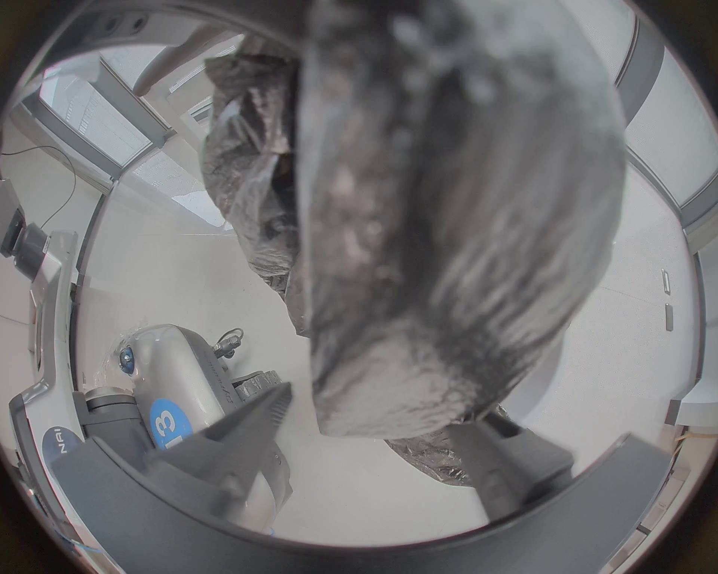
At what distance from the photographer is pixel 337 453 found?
0.34 metres

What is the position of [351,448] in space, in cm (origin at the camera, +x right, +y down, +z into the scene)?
(-1.5, 34.6, 34.4)

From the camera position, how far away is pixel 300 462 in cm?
34.6

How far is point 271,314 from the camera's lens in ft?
1.41

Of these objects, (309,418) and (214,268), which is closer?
(309,418)

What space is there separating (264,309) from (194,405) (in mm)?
275

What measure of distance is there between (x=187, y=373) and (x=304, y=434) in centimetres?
28.8

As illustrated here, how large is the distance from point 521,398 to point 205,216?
1.07 meters

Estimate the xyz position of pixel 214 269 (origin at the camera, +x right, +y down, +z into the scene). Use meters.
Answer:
(-0.429, -0.055, 0.495)

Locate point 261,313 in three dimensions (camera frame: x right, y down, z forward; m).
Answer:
(-0.232, 0.059, 0.433)

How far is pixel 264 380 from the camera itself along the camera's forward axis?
32.1cm

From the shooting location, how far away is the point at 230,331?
1.433 ft

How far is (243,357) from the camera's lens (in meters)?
0.42

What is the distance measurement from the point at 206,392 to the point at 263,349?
0.22m

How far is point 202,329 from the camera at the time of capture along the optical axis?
17.87 inches

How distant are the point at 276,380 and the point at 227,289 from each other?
11.32 inches

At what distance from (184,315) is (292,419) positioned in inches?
17.93

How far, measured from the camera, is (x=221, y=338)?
1.431 ft

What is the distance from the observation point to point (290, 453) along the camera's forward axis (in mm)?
351
